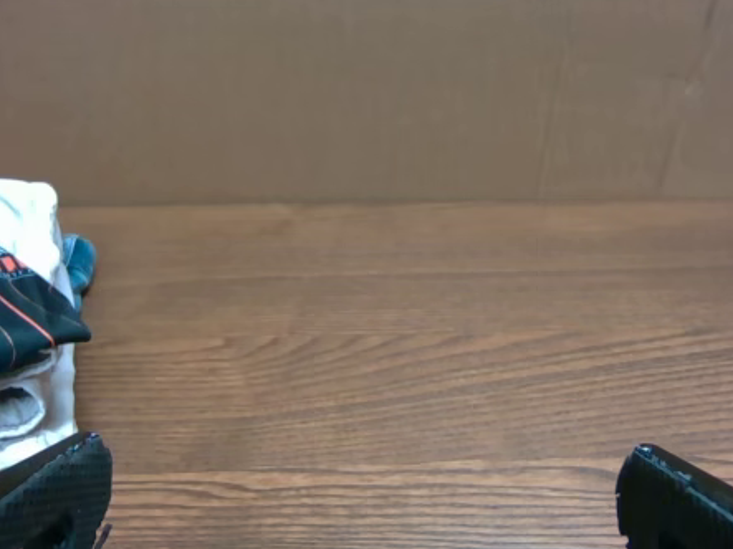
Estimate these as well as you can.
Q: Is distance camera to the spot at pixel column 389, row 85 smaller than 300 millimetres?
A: No
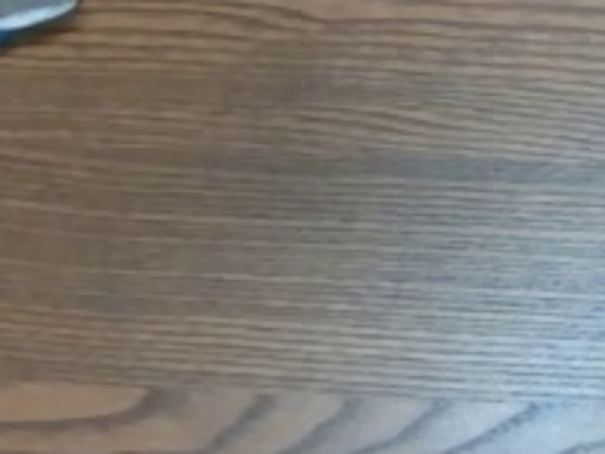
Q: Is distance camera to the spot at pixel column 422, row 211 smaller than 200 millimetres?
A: No
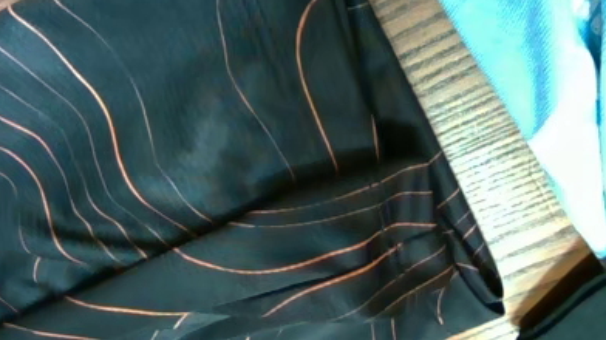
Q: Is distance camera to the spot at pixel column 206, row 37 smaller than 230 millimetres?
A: Yes
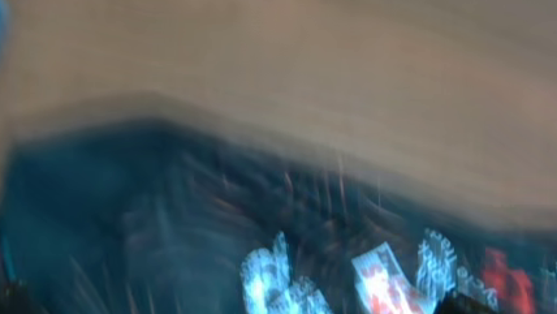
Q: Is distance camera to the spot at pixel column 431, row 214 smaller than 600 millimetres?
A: Yes
